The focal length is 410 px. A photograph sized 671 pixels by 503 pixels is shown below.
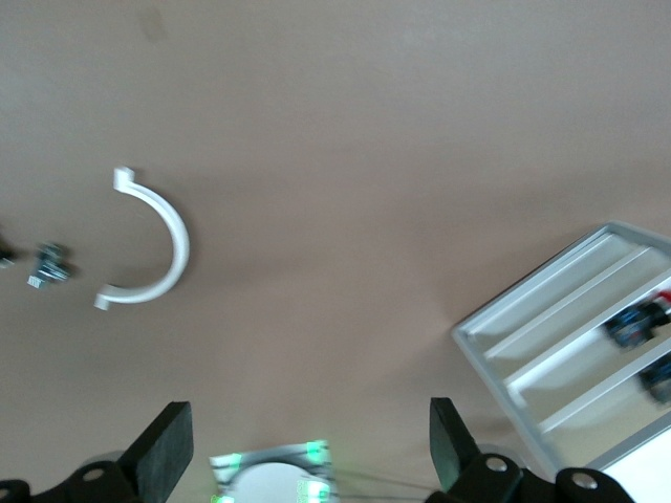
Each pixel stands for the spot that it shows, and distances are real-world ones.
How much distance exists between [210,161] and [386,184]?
226 mm

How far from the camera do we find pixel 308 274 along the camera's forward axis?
1.881 ft

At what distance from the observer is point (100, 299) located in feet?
1.79

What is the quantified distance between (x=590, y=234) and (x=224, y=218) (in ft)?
1.70

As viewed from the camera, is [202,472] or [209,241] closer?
[209,241]

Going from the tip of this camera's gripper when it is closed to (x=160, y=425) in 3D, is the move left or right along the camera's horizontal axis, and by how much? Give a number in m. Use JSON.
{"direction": "left", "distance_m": 0.047}

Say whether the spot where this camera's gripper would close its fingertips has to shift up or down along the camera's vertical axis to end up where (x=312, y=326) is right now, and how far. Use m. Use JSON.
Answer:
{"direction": "down", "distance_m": 0.042}

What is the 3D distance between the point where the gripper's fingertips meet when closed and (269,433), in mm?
569

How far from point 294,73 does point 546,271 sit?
443mm

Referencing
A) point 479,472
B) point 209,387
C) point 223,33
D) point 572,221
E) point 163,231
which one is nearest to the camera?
point 479,472

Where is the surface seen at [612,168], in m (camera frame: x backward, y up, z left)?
(-0.557, 0.122, -0.379)

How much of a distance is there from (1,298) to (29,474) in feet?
1.05

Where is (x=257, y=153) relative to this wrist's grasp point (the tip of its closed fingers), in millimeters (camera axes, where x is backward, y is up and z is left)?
(-342, 190, 91)

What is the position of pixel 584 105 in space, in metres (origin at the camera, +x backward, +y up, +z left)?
(-0.522, 0.196, -0.318)

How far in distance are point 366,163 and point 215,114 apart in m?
0.19

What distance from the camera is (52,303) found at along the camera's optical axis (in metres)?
0.55

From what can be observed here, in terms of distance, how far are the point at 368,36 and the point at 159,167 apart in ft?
0.97

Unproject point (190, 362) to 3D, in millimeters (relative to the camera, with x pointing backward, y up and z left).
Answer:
(-608, -159, 223)

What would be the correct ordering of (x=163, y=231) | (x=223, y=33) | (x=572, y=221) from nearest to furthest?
(x=223, y=33)
(x=163, y=231)
(x=572, y=221)

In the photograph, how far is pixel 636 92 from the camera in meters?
0.52

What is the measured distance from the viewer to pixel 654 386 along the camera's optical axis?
396 millimetres

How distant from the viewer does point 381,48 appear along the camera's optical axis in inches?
18.69

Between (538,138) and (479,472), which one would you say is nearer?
(479,472)

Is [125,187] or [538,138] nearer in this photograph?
[125,187]

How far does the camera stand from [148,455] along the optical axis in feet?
0.38

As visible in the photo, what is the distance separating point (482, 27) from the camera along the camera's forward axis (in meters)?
0.48

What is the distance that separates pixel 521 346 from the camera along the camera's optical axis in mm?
530
